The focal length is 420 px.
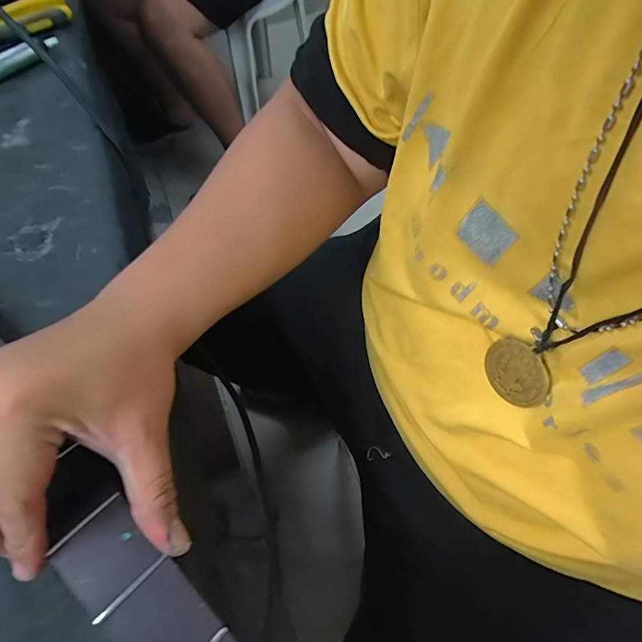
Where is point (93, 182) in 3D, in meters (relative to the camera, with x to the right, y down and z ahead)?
(-0.207, -0.125, 0.377)

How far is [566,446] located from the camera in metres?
0.25

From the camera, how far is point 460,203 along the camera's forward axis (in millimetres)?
248

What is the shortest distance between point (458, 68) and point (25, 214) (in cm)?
34.6

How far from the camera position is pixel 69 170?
1.237 feet

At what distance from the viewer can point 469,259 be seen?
266 millimetres

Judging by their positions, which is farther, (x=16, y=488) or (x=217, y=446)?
(x=217, y=446)

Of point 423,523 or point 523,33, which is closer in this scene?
point 523,33

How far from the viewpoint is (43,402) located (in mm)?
181

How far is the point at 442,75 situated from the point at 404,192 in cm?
7.0

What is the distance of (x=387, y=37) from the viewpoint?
0.26m

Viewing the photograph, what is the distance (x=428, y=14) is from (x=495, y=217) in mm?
114

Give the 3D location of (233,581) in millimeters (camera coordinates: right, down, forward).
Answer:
(-175, 516, 793)

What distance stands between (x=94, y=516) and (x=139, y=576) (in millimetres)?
40

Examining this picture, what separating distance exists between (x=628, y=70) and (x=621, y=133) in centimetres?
2.2

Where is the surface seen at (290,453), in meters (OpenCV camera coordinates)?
(-0.072, 0.305, 0.946)

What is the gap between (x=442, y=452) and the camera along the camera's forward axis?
1.065 feet

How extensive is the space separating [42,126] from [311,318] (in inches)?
13.05

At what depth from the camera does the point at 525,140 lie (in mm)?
211

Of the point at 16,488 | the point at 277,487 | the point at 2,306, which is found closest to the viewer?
the point at 16,488

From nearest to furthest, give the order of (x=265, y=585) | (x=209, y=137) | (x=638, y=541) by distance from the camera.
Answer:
(x=638, y=541) → (x=265, y=585) → (x=209, y=137)

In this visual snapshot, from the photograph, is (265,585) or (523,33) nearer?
(523,33)

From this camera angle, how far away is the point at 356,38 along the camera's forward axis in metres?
0.27
